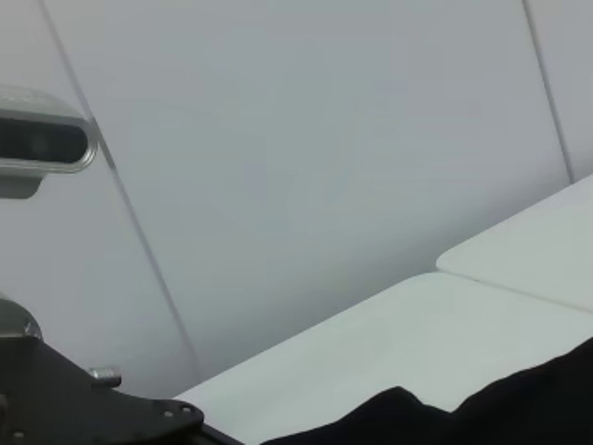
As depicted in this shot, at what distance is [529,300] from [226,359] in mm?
308

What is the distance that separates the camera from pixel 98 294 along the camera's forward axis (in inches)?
35.35

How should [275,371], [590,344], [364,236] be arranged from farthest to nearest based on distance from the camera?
1. [364,236]
2. [275,371]
3. [590,344]

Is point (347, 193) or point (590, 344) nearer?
point (590, 344)

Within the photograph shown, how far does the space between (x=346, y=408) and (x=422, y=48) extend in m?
0.381

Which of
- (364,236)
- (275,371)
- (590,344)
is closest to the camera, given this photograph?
(590,344)

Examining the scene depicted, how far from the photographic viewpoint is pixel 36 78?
2.770 ft

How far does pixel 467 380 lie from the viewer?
2.223 feet

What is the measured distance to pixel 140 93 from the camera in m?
0.873

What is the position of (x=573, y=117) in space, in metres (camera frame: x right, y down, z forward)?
(0.267, -0.101, 1.005)

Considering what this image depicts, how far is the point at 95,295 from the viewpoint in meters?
0.897

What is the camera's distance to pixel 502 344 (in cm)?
70.8

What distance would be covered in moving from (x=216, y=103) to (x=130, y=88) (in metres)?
0.076

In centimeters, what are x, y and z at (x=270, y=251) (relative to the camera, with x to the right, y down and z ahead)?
(-2.4, 2.7, 93.8)

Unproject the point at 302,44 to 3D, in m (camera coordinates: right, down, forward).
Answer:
(0.005, -0.155, 0.907)

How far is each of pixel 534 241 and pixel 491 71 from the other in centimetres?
18.3

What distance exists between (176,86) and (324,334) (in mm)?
247

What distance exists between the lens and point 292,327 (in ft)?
3.143

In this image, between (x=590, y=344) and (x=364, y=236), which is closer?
(x=590, y=344)

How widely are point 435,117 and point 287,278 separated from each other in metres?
0.204

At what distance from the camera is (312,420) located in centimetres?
70.7

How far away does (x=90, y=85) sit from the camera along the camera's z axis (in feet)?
2.818

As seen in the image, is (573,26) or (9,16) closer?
(9,16)
